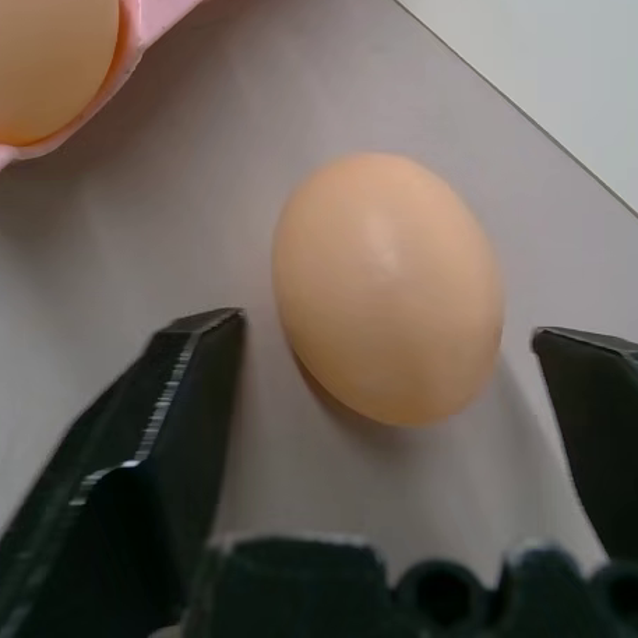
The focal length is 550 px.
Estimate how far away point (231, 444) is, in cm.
10.0
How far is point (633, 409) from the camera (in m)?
0.070
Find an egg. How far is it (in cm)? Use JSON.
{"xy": [388, 275], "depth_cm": 9.0}
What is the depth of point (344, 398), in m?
0.101
